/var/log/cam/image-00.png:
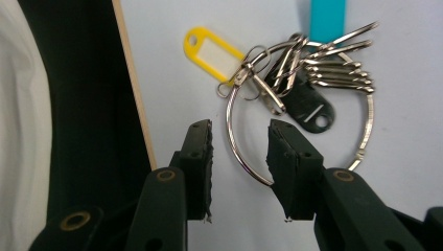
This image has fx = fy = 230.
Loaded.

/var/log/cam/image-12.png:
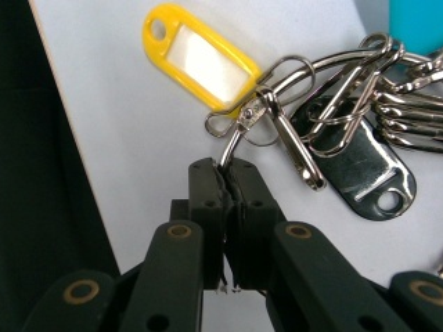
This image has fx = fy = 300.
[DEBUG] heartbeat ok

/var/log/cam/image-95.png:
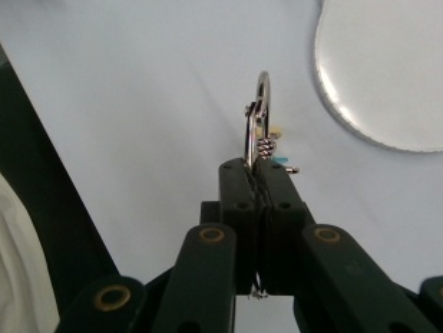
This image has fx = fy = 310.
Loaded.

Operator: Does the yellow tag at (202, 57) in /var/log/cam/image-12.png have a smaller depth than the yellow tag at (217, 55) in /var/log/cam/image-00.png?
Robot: yes
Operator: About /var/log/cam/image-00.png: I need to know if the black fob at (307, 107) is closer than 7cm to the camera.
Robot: no
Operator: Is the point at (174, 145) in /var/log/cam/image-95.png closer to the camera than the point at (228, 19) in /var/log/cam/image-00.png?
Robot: no
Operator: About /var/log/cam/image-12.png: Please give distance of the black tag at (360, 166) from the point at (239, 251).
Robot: about 5.2cm
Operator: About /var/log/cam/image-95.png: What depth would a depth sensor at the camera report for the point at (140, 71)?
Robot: about 30.0cm
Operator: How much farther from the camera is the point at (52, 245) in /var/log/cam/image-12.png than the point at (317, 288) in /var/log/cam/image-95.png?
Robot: 13.2cm
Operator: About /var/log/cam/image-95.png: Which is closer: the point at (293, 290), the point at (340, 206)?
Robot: the point at (293, 290)
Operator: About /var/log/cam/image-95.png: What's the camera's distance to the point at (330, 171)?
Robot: about 26.8cm
